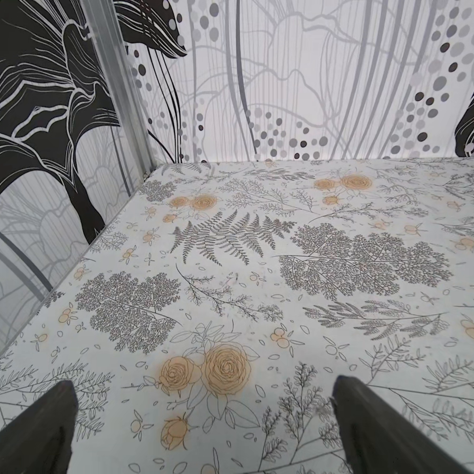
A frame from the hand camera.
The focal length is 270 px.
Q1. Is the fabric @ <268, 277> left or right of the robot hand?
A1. Right.

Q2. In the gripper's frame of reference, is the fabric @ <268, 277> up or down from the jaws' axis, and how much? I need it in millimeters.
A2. 74 mm down.

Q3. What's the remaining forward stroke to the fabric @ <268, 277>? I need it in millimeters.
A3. About 172 mm.

